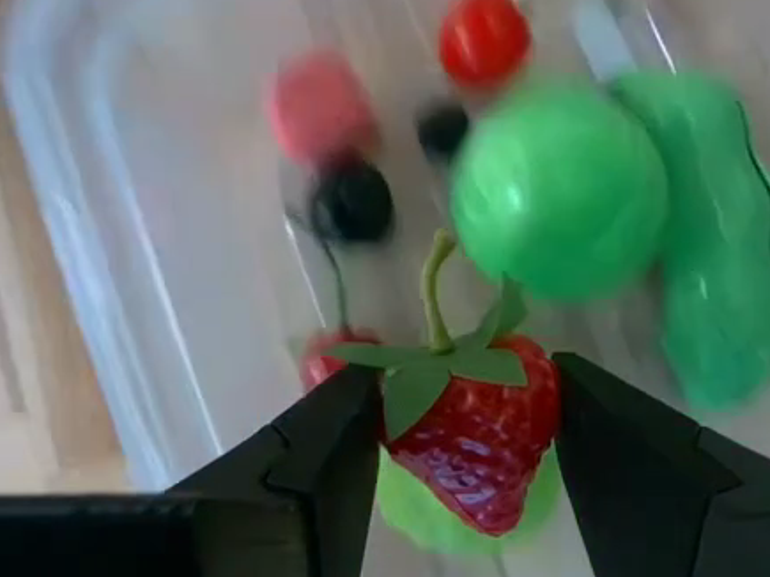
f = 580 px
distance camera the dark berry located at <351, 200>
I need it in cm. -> 15.3
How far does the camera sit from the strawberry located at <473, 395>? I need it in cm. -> 9.0
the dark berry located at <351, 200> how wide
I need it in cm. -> 2.1
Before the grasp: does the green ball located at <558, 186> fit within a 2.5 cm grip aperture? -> no
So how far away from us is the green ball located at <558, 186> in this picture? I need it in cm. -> 12.2
